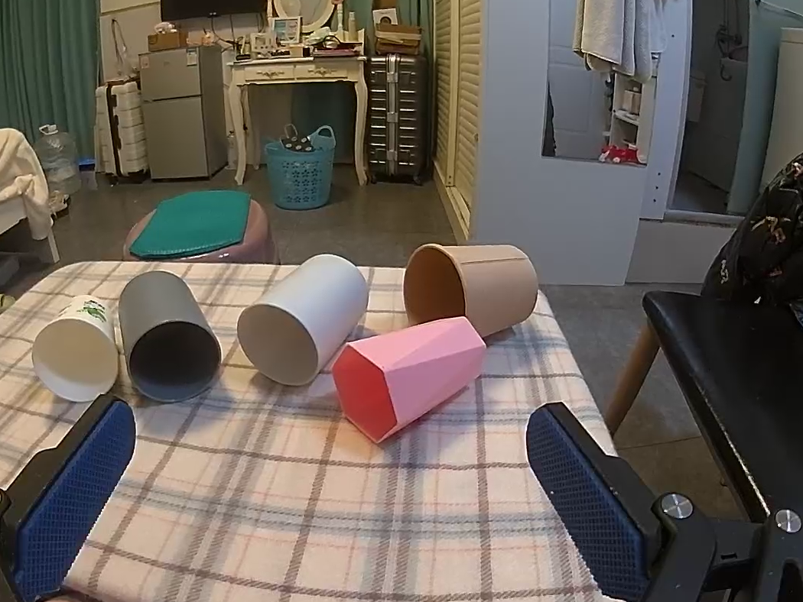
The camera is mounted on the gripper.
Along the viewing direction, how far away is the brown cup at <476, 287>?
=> It's roughly 34cm from the lens.
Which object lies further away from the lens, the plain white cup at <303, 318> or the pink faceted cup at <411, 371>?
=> It's the plain white cup.
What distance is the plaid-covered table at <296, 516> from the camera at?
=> That's 24cm.
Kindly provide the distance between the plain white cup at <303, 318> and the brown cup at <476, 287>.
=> About 13cm, straight-line.
